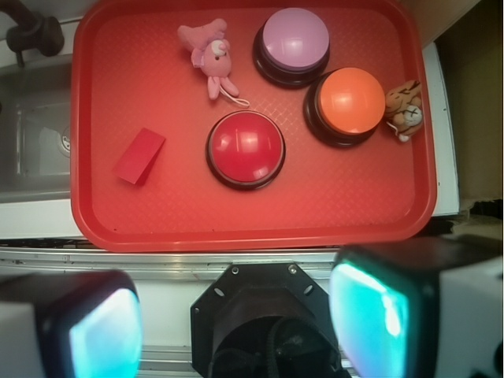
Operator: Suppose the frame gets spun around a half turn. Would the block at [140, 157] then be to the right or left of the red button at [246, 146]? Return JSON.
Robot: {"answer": "right"}
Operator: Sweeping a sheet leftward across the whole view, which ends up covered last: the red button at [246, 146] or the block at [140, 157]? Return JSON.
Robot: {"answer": "the block"}
